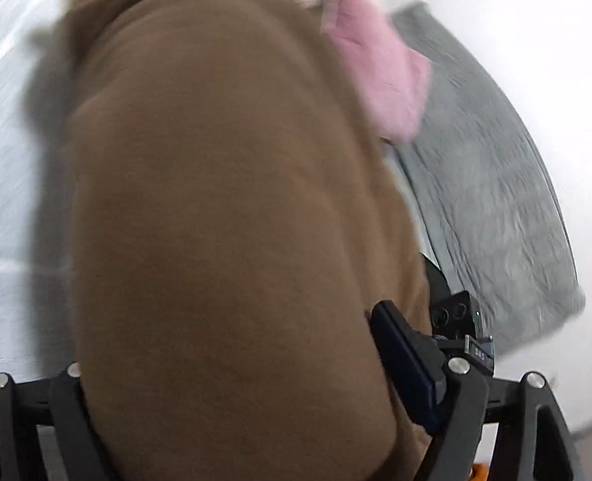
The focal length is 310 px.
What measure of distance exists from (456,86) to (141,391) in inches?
55.02

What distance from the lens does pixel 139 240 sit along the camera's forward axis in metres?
0.064

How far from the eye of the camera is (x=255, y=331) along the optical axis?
2.47 inches

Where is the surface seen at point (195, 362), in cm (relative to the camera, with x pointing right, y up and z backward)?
(-2.0, -2.6, -5.8)

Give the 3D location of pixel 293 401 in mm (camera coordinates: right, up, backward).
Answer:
(0, -35, -60)

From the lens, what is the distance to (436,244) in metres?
1.066

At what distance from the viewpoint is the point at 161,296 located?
0.061 metres

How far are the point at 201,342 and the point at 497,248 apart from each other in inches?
46.39

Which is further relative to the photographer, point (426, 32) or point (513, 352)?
point (426, 32)

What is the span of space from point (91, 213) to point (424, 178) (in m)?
1.188

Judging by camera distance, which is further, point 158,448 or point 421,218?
point 421,218

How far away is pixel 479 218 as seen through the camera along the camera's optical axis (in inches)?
39.25

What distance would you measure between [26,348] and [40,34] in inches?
7.69

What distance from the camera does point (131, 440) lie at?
1.96 inches

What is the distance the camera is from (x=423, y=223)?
107.2 centimetres

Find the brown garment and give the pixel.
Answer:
[229,231]

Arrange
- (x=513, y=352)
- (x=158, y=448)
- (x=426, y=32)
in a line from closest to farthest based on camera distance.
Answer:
(x=158, y=448), (x=513, y=352), (x=426, y=32)

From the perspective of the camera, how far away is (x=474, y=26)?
1027 millimetres
